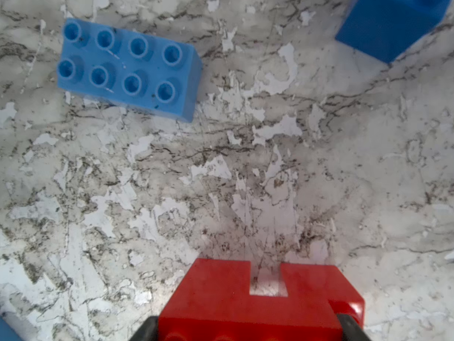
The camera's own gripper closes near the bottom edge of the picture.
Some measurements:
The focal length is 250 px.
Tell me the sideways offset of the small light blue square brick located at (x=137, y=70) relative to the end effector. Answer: About 51 mm to the left.
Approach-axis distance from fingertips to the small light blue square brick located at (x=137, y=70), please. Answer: That'd be 67 mm.
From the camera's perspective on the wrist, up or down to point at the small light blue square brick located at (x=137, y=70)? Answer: Up, as the camera sees it.
